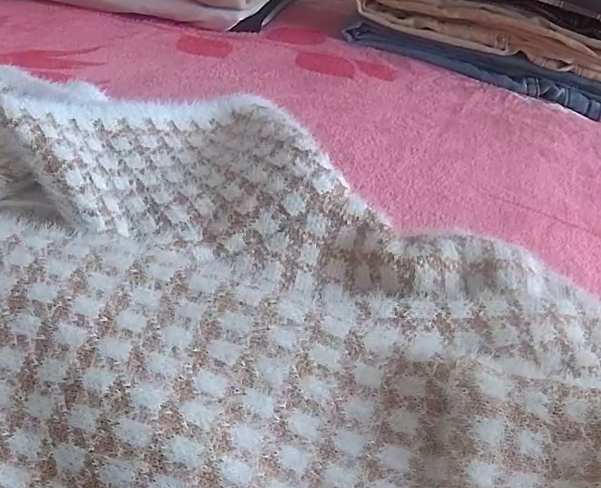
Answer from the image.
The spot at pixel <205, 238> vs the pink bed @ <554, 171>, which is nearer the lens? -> That would be the spot at pixel <205, 238>.
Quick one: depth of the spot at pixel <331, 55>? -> 50.8 centimeters, roughly.
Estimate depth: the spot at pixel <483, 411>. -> 17.2 centimeters from the camera.
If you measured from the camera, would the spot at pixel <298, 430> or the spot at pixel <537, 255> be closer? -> the spot at pixel <298, 430>
